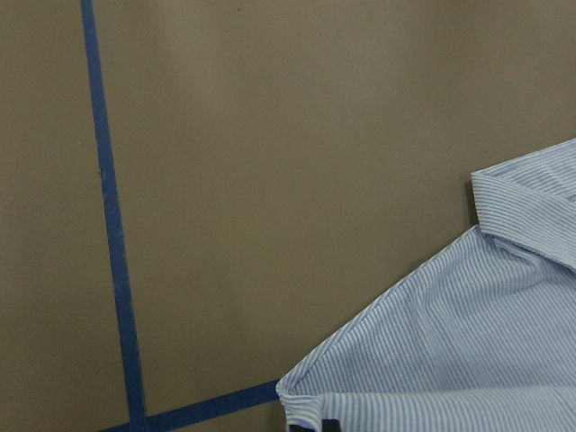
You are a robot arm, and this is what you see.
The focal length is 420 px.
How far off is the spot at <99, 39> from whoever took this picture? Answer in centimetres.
32.6 cm
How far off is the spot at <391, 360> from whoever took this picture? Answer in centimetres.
23.3 cm
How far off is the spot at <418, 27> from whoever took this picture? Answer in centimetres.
32.8 cm
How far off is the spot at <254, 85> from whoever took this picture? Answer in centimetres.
30.8 cm
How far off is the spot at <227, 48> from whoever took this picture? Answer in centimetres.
32.2 cm
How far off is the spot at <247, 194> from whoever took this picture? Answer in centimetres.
27.6 cm
